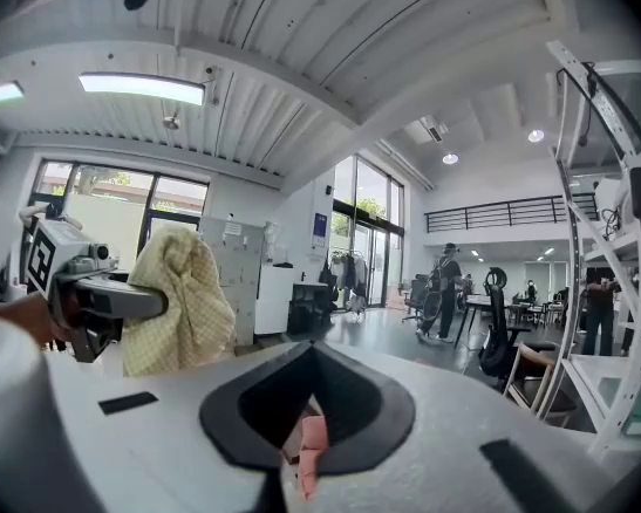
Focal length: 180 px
camera-to-spot at (353,239) distance: 4.69 m
distance from camera to the spot at (338,143): 1.74 m
larger camera distance the spot at (172,143) or the spot at (404,337): the spot at (404,337)
straight-line distance the spot at (404,337) to the spot at (338,143): 3.14 m
